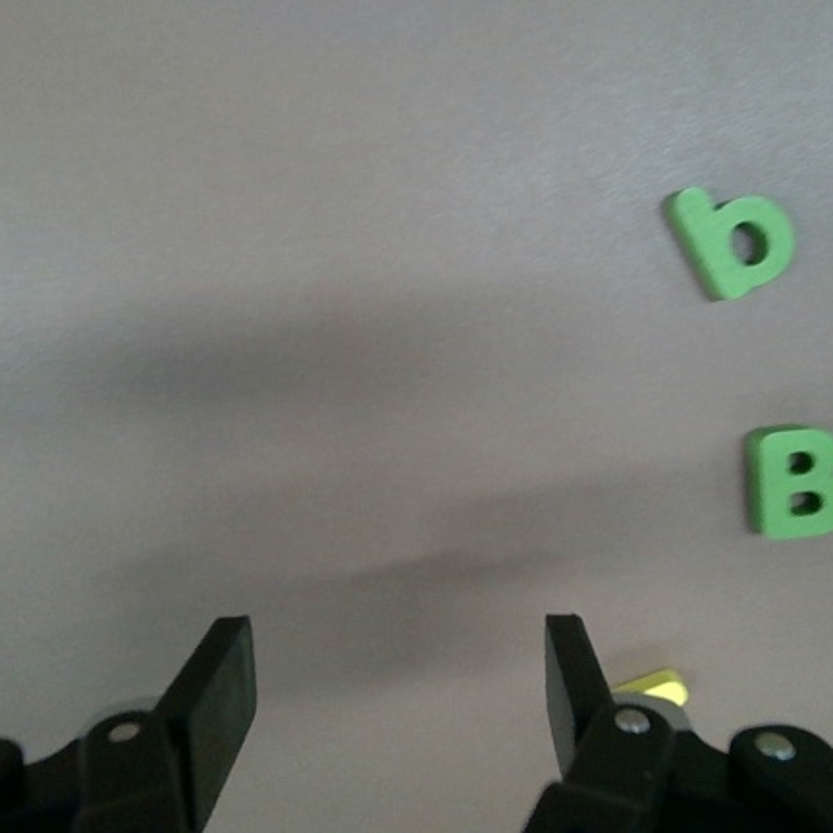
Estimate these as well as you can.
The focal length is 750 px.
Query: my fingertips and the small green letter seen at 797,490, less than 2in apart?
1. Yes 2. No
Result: 2. No
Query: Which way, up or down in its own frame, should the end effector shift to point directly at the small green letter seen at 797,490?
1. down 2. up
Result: 2. up
